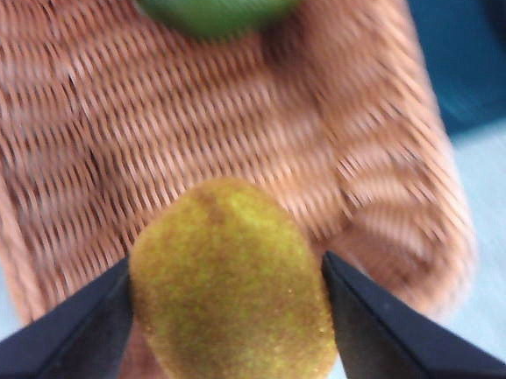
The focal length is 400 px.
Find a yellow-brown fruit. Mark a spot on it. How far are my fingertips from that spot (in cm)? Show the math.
Where the fingertips would meet: pixel (235, 264), depth ≈ 12.3 cm
Yellow-brown fruit: pixel (230, 283), depth ≈ 10.4 cm
Forward = object depth - fingertip depth = 10.4 - 12.3 = -1.9 cm
Right of the fingertips ≈ -0.1 cm
Down from the fingertips ≈ 0.0 cm
Distance = √(forward² + right² + down²) = √((-1.9)² + (-0.1)² + 0.0²) = 1.9 cm
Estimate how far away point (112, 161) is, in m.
0.225
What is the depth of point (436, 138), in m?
0.168
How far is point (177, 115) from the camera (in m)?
0.224
